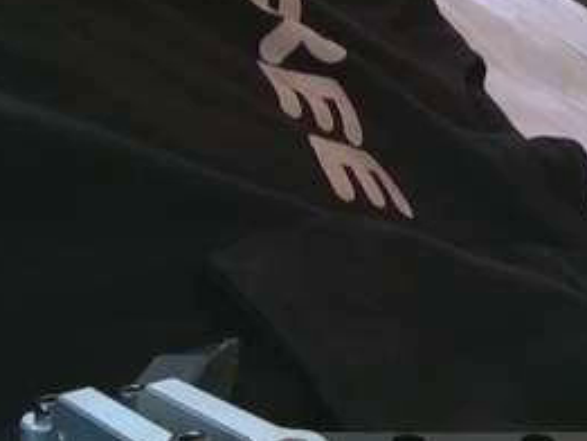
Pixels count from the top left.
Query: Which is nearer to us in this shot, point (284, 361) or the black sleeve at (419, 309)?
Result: Point (284, 361) is closer to the camera.
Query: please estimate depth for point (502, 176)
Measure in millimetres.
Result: Maybe 418 millimetres.
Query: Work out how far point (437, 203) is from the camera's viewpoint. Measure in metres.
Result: Close to 0.38 metres.
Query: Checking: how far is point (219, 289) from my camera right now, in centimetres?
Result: Looks like 24 centimetres.
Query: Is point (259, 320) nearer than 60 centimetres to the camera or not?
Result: yes
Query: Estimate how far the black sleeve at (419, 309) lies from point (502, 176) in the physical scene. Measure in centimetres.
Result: Just about 16 centimetres.
